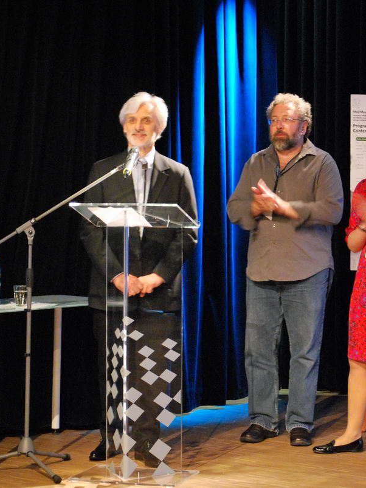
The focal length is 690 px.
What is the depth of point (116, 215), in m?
2.781
